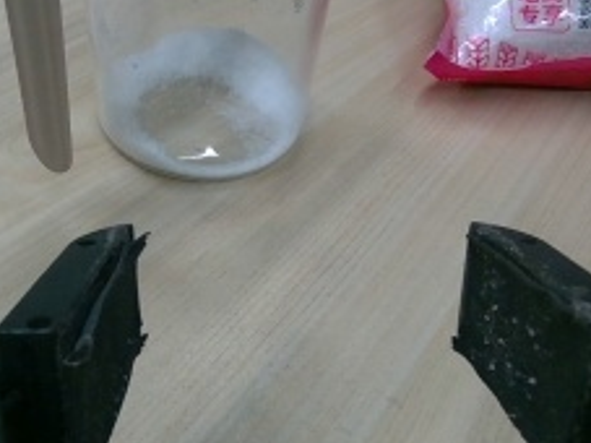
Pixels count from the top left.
- Estimate depth: point <45, 173>. Roughly is fine. Answer in a sentence.
- Point <45, 173> lies at roughly 186 millimetres from the camera.
- Estimate depth: point <352, 269>. Roughly is fine. Answer in a sentence.
- Point <352, 269> lies at roughly 181 millimetres from the camera.
- Estimate depth: point <355, 290>. Roughly is fine. Answer in a sentence.
- Point <355, 290> lies at roughly 175 millimetres from the camera.
- Estimate depth: point <9, 233>. Roughly is fine. Answer in a sentence.
- Point <9, 233> lies at roughly 167 millimetres from the camera.
- Estimate depth: point <436, 188>. Roughly is fine. Answer in a sentence.
- Point <436, 188> lies at roughly 214 millimetres from the camera.
- Estimate depth: point <344, 69>. Roughly is fine. Answer in a sentence.
- Point <344, 69> lies at roughly 258 millimetres from the camera.
- What's the straight distance from point <45, 173> over to point <9, 233>? Roughly is fine. Answer in a sentence.
- The straight-line distance between point <45, 173> and point <9, 233> is 28 millimetres.
- How far off is point <329, 360> from whoever took this picture? Roughly is fine. Answer in a sentence.
- The camera sees point <329, 360> at a depth of 158 millimetres.
